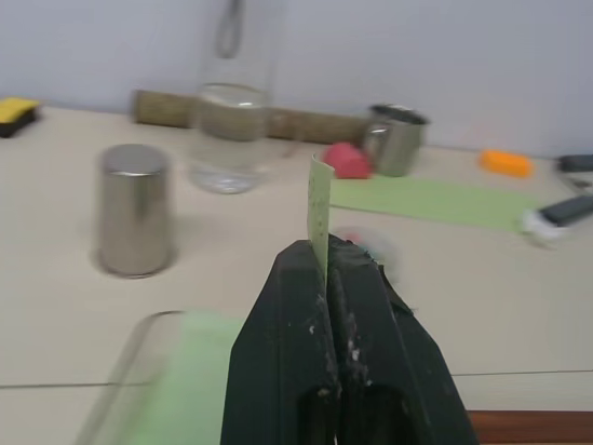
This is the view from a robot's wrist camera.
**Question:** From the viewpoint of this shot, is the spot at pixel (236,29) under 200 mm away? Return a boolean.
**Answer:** false

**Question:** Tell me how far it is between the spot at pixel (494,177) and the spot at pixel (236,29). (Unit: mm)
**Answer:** Around 449 mm, point to point.

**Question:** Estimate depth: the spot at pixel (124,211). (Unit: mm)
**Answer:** Estimated at 284 mm.

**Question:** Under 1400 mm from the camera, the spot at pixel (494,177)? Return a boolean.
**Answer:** true

